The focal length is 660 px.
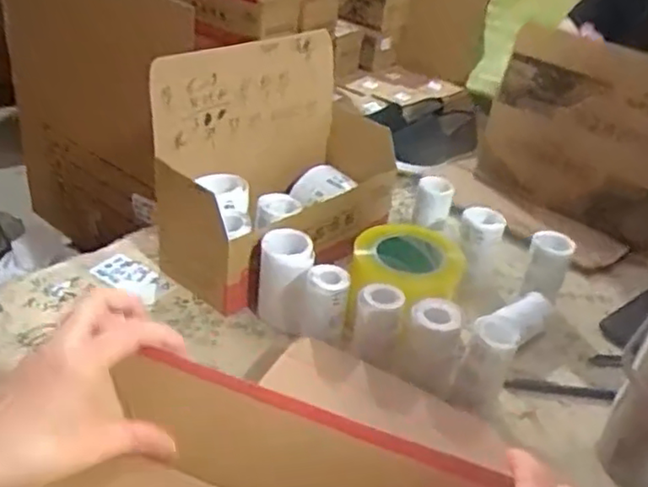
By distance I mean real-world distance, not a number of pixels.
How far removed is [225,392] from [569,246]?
1.732ft

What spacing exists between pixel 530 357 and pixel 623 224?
357 mm

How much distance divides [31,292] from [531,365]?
0.566m

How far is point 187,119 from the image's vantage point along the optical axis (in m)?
0.719

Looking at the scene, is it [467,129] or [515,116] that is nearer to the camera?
[515,116]

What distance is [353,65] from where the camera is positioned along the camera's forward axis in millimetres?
1627

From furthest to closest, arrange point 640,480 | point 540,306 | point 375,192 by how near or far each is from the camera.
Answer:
point 375,192 → point 540,306 → point 640,480

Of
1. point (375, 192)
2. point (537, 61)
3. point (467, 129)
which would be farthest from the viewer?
point (467, 129)

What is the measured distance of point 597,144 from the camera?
0.939m

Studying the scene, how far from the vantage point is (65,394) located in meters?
0.359

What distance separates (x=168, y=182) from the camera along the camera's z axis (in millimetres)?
750

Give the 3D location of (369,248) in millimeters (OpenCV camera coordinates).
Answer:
(53, 6, 758)

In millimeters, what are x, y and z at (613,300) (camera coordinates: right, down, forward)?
(366, 73, 830)

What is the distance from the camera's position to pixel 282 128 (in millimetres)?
839

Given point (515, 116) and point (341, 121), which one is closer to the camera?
point (341, 121)

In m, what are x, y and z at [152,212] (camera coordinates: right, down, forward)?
(-0.318, -0.058, 1.215)

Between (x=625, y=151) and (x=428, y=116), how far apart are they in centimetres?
39.1

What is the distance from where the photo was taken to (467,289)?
818 mm

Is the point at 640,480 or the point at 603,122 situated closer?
the point at 640,480

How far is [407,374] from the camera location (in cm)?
67.3

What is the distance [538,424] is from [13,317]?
0.568 metres

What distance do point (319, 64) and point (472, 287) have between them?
1.136ft

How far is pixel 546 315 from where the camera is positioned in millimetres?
753
